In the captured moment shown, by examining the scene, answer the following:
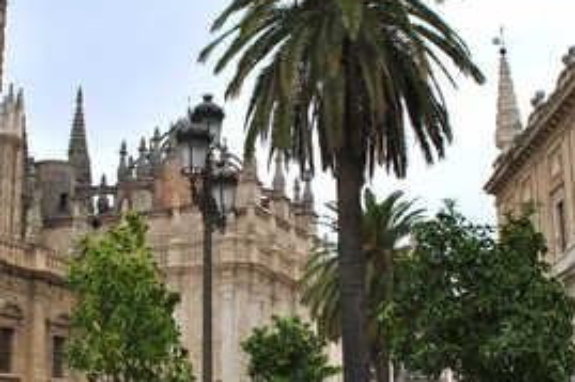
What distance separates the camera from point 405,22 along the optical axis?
66.0 ft

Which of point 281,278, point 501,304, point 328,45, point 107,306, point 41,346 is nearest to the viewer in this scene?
point 501,304

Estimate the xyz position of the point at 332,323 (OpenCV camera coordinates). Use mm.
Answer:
(1745, 5186, 36416)

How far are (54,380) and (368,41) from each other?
2130cm

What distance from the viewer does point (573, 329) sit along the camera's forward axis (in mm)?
9643

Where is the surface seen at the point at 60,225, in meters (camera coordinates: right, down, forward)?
(-16.90, 2.56, 69.32)

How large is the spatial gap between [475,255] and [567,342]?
4.23 ft

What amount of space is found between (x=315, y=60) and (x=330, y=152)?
2.42 meters

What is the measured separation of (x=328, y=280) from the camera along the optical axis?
119 feet

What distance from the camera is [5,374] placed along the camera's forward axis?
32.4 meters

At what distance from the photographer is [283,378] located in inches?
1076

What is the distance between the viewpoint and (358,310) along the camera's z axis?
64.1ft

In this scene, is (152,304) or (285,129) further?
(285,129)

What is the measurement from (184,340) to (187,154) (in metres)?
49.8

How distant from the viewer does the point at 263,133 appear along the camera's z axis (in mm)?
21263

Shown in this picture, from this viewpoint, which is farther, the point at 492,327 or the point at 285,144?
the point at 285,144

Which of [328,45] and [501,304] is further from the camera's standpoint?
[328,45]

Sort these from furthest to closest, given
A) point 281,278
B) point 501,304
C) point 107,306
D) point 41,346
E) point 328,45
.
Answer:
1. point 281,278
2. point 41,346
3. point 328,45
4. point 107,306
5. point 501,304

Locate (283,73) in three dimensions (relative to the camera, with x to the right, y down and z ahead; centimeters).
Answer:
(-9, -241, 1942)

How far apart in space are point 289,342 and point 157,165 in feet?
141

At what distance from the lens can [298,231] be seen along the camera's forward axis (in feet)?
239

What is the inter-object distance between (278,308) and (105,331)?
5532 cm

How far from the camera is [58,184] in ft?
245
